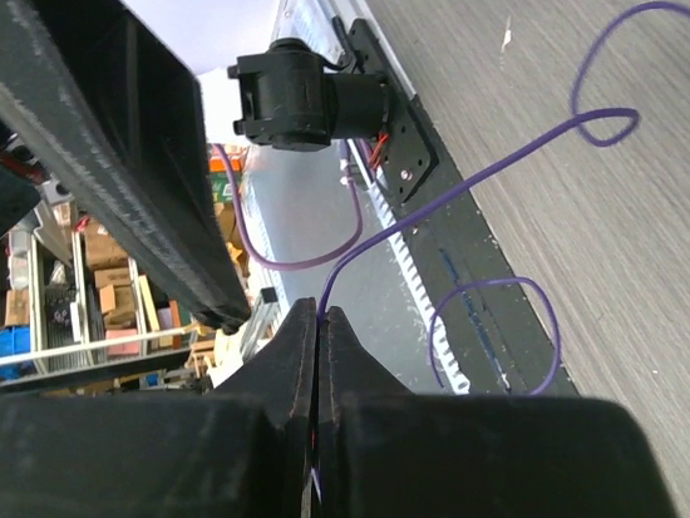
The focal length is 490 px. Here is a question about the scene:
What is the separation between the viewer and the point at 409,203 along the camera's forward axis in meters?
0.471

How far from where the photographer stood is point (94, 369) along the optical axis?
3.155 m

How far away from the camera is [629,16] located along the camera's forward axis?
0.269m

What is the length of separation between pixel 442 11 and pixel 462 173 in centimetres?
13.4

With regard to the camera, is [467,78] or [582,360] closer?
[582,360]

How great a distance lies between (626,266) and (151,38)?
0.277 metres

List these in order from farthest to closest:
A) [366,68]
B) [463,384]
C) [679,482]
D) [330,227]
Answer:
[330,227], [366,68], [463,384], [679,482]

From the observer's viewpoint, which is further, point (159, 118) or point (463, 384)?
point (463, 384)

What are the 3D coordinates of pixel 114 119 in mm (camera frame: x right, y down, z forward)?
(-51, -31, 107)

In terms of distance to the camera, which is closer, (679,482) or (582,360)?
(679,482)

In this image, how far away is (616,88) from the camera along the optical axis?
281 millimetres

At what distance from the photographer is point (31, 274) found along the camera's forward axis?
320.6cm

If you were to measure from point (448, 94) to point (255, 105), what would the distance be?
0.162 m

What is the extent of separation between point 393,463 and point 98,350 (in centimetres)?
368.6

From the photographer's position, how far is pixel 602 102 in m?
0.289

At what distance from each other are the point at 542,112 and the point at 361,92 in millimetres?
179

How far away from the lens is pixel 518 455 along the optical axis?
0.032 meters

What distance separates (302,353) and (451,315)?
0.357 meters

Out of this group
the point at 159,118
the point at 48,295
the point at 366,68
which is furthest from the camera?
the point at 48,295

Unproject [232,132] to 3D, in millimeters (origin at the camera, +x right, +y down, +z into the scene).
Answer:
(-98, -111, 423)

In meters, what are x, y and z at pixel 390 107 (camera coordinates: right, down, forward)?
(0.044, -0.145, 0.467)

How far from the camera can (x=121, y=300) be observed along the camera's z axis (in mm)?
3490

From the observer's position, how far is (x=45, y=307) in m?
3.278
